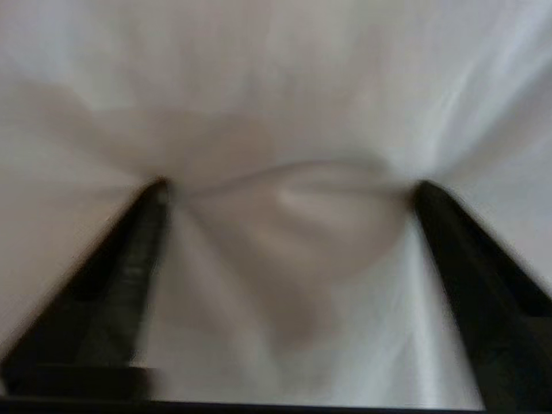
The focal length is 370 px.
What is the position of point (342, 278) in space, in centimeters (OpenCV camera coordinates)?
(2.6, 2.8, 15.0)

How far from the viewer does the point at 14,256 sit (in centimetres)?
14.5

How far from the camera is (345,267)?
0.492 feet

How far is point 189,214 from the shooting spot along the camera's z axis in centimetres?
13.5

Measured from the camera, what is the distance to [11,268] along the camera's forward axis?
0.475ft

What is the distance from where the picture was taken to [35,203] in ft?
0.472

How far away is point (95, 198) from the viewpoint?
0.149 metres

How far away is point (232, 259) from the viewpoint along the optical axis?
0.135 meters

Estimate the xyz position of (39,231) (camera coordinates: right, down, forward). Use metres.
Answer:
(-0.096, 0.010, 0.147)

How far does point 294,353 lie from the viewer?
0.148m

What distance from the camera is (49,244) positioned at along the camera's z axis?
148 millimetres

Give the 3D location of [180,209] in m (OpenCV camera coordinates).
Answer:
(-0.035, 0.001, 0.134)
